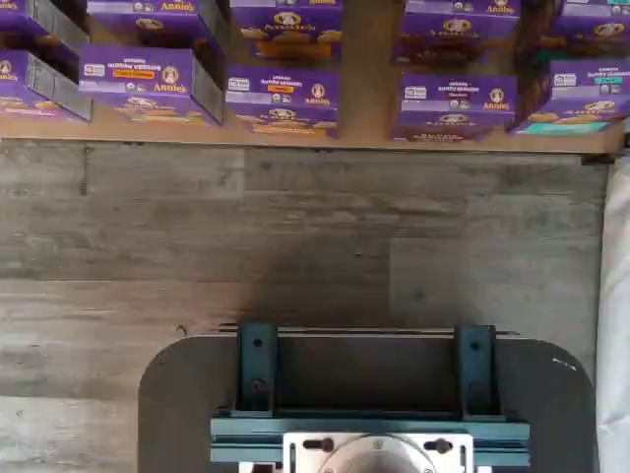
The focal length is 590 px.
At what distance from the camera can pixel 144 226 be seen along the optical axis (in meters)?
1.01

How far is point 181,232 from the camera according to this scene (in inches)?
39.65

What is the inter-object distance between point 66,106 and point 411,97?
486 mm

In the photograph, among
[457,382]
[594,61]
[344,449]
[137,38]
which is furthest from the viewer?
[137,38]

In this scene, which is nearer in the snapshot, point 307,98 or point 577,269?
point 307,98

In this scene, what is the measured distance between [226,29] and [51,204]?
0.42m

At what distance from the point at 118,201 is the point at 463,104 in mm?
600

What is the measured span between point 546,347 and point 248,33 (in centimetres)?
55.4

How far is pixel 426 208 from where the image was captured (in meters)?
0.99

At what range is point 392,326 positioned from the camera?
3.266 ft

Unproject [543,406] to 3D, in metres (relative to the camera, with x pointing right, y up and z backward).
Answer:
(0.243, -0.176, -0.660)

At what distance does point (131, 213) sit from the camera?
39.74 inches

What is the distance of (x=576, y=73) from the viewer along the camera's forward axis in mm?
713

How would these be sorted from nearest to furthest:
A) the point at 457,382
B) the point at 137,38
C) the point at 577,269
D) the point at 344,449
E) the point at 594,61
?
the point at 344,449 < the point at 457,382 < the point at 594,61 < the point at 137,38 < the point at 577,269

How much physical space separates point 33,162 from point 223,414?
0.64m

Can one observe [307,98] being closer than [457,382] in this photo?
No

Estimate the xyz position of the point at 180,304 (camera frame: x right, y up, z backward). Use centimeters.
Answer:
(-24.2, -9.6, -100.8)

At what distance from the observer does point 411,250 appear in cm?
99.4

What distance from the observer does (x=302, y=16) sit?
74.5 centimetres

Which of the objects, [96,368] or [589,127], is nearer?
[589,127]

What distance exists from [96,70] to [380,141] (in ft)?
1.36

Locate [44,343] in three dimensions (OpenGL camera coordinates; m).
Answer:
(-0.472, -0.163, -1.014)

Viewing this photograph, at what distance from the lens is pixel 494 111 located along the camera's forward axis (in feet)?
2.35
